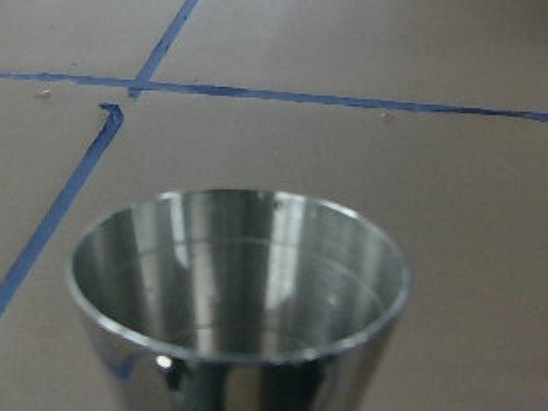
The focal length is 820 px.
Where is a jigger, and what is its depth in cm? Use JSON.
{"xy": [240, 310], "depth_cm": 22.1}
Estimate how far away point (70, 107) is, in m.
0.552
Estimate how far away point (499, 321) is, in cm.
36.3
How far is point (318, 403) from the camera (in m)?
0.175
